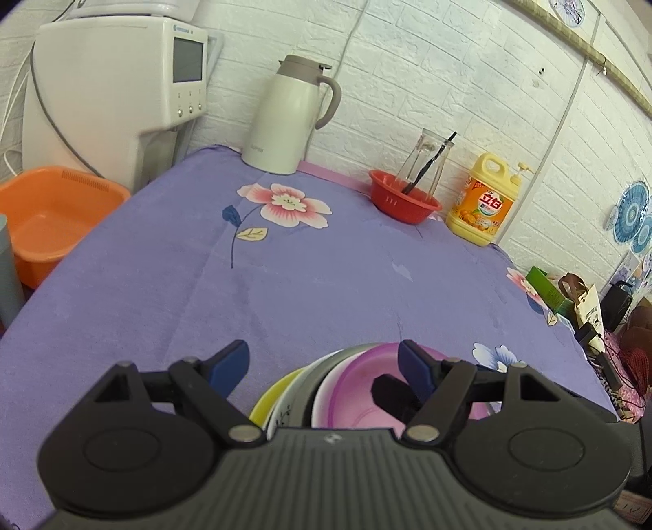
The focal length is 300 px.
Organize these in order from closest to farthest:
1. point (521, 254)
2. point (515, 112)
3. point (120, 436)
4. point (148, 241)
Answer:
point (120, 436)
point (148, 241)
point (515, 112)
point (521, 254)

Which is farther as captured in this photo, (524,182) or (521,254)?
(521,254)

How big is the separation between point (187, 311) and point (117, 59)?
1.700 ft

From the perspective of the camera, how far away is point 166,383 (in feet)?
0.274

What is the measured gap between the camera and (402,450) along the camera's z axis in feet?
0.177

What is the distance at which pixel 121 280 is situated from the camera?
0.231 meters

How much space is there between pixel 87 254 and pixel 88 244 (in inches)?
0.69

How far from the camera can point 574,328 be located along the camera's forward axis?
784mm

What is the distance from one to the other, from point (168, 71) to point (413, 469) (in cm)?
61.2

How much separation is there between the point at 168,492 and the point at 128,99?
62.0 cm

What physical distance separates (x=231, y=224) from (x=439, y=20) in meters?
0.708

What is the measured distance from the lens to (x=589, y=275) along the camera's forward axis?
1.029 meters

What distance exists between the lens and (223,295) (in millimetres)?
276

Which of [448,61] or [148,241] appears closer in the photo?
[148,241]

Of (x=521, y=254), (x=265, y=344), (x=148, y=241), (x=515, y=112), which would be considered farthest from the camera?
(x=521, y=254)

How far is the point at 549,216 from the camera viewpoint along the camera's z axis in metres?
0.860

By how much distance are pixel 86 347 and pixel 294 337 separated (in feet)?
0.599

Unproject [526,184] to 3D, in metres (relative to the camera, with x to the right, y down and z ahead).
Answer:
(0.597, -0.274, 0.793)

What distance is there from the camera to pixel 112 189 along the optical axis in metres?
0.468

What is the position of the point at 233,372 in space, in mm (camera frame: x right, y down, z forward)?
(-42, 42, 116)

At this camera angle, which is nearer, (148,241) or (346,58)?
(148,241)

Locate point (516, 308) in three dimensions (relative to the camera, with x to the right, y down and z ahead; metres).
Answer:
(0.357, 0.073, 0.526)

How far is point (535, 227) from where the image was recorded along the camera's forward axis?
0.881m
